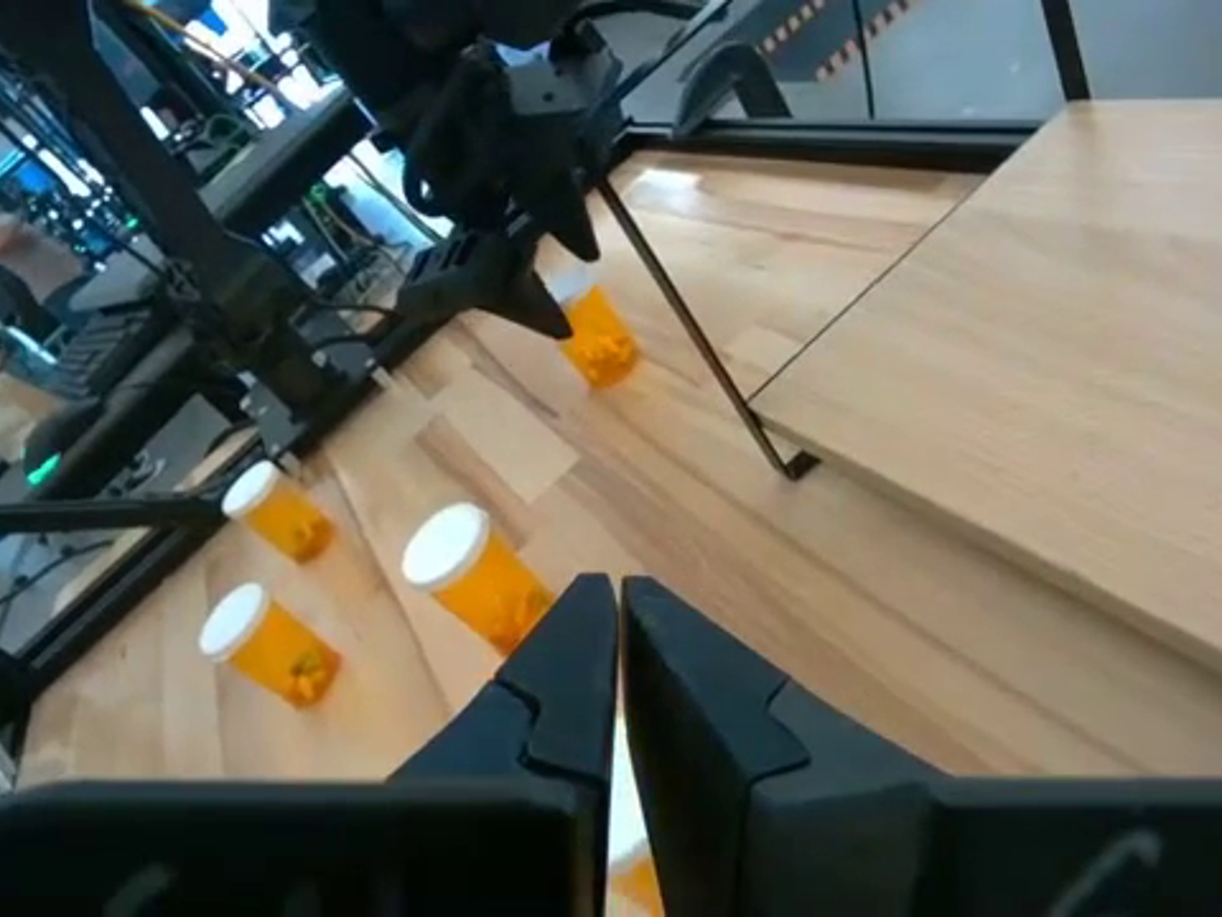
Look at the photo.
Q1. Let's figure out how wide the white cap at (451, 538) is.
A1. ~4.5 centimetres

Q2. What's the distance from my viewpoint to the white cap at (451, 538)?
A2. ~36.8 centimetres

